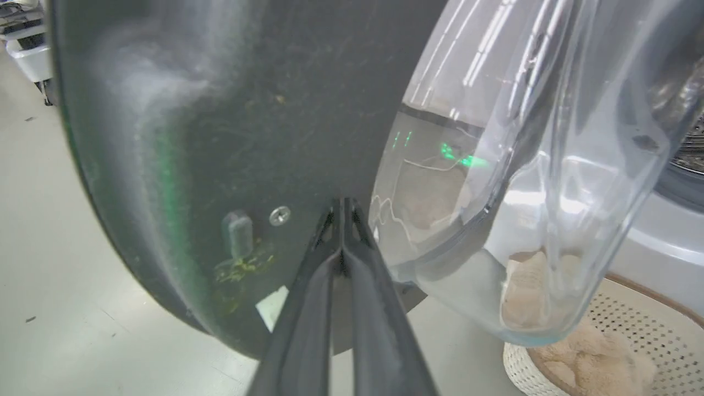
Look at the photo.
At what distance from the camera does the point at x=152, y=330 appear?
around 0.594m

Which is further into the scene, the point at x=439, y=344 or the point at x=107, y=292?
the point at x=107, y=292

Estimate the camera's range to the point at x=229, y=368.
around 0.528m

